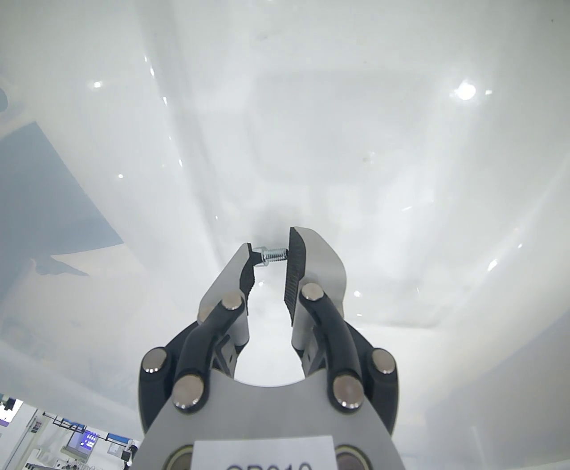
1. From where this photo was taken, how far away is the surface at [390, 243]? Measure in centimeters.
Its depth is about 12.4 centimeters.
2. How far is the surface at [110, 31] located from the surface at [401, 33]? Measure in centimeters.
approx 11.0 centimeters
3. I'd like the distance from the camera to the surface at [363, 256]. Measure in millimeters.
It's roughly 133 millimeters from the lens.
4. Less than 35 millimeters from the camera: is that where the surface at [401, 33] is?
No.
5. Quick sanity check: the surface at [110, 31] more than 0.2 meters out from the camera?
No.
